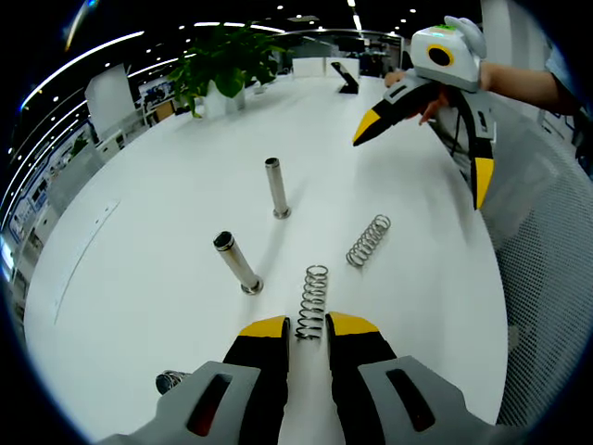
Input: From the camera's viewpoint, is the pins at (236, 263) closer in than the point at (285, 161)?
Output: yes
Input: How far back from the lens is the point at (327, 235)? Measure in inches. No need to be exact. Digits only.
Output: 7
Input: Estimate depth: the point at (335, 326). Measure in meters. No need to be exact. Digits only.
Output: 0.09
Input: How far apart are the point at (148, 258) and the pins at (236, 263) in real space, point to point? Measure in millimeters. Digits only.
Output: 143
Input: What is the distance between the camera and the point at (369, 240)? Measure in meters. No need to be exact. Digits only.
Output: 0.16
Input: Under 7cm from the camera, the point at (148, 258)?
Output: no
